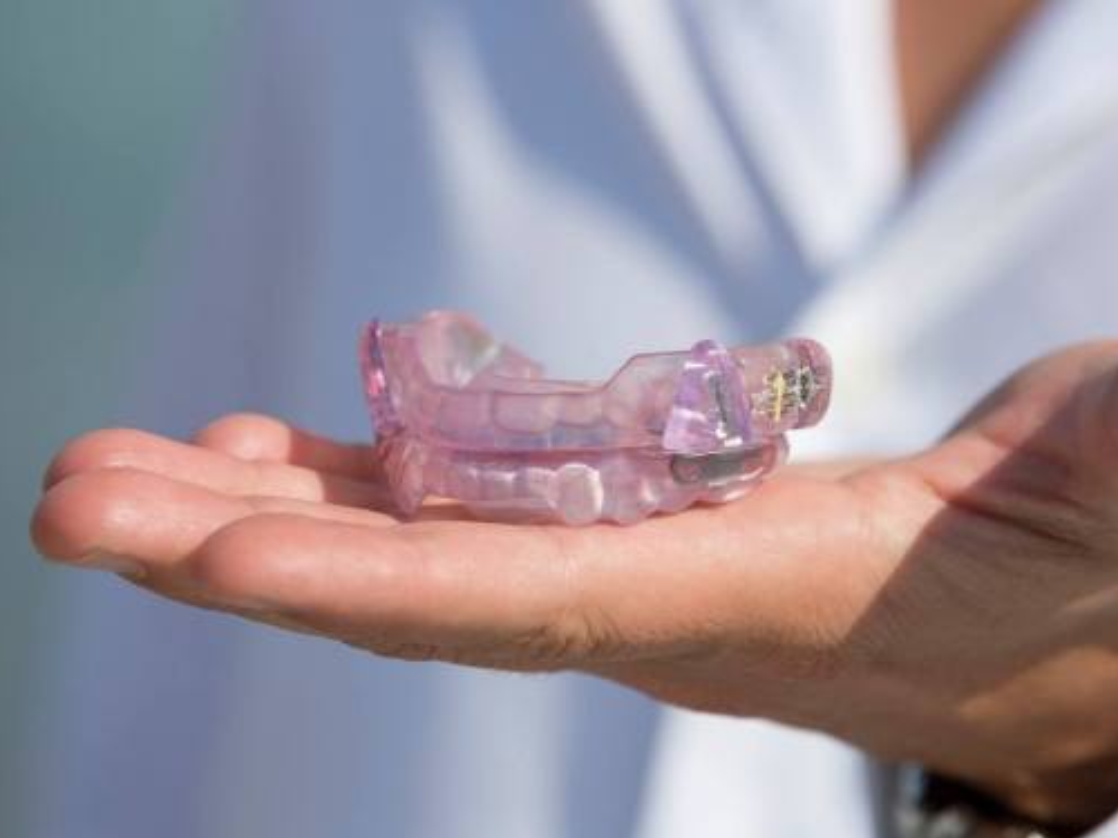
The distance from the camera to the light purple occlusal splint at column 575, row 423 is 39.3 centimeters.
